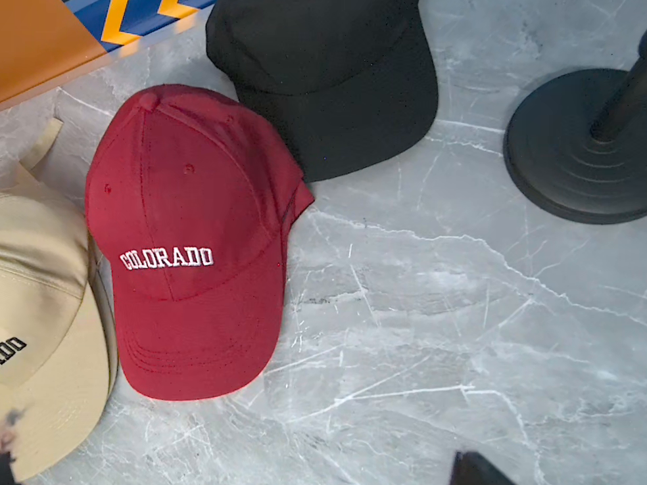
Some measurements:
At which pixel can you see a stand, and how far away, in centimeters?
Answer: column 599, row 148, 36.5 centimeters
How far from the camera would you say the red cap at column 190, row 238 is?
Answer: 32.3 centimeters
